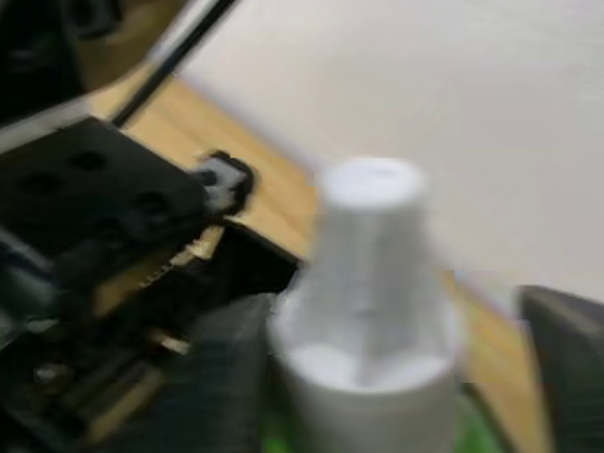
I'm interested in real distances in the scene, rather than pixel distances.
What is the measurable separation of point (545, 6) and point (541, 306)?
17.3cm

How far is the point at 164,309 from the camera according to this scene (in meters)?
0.14

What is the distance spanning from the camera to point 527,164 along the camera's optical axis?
270 mm

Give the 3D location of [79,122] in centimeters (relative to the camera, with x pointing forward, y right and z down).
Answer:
(13.1, -4.1, -1.9)

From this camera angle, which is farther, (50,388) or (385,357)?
(50,388)

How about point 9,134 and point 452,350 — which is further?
point 9,134

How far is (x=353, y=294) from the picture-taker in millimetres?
77

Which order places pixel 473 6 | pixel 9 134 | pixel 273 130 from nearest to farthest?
1. pixel 9 134
2. pixel 473 6
3. pixel 273 130

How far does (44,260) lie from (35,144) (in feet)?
0.09

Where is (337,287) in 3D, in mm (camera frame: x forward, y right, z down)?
(78, 4, 7)

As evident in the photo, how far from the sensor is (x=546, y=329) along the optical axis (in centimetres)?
8.7

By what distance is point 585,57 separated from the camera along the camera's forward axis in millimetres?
226

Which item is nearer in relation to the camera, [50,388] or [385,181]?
[385,181]

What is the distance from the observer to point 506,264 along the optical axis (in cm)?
30.7

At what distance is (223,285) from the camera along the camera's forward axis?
0.501 feet

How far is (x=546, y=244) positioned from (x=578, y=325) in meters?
0.21

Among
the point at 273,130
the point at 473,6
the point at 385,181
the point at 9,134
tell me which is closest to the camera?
the point at 385,181

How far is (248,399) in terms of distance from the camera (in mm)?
73

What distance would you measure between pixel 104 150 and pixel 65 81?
0.110 feet

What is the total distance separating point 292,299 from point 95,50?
0.04 meters

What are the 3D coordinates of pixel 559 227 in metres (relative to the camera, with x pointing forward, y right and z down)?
(0.269, 0.102, 0.001)

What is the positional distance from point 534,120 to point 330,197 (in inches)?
8.05

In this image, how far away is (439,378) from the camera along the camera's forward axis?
0.288 ft
